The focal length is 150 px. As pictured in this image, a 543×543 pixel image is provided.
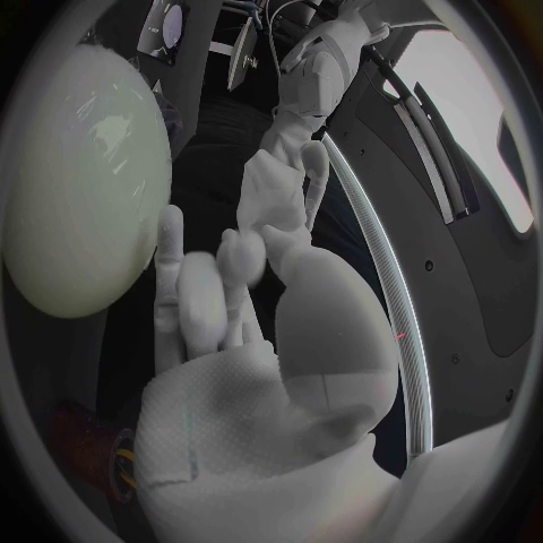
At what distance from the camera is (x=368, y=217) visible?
1331 mm

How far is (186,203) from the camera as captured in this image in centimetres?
69.9

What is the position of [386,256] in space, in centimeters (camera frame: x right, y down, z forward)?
(107.3, -10.8, 113.0)

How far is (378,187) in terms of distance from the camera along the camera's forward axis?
1.253 metres

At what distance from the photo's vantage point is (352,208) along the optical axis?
1511mm

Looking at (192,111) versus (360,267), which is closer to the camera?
(192,111)

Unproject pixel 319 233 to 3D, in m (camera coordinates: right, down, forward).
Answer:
(0.385, -0.222, 1.073)

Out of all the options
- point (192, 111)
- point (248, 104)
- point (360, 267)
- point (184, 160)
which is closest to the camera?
point (192, 111)

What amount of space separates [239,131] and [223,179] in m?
0.703

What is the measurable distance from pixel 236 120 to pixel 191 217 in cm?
126.0

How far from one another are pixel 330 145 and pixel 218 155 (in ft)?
6.089

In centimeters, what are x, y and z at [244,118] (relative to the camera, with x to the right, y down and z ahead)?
(-26.0, -142.3, 142.2)

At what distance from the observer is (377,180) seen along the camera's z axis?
4.154 ft

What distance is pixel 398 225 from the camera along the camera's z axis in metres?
1.053

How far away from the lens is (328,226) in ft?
3.802

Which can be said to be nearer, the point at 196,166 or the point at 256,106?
the point at 196,166

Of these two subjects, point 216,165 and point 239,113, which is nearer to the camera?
point 216,165

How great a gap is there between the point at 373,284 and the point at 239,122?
5.982 feet

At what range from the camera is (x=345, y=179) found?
5.352ft

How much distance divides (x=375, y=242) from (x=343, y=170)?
0.933m

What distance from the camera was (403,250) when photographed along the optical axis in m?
1.006

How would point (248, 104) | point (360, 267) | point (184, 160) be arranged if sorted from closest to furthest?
1. point (184, 160)
2. point (360, 267)
3. point (248, 104)

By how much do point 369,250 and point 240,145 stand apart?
1.426 meters
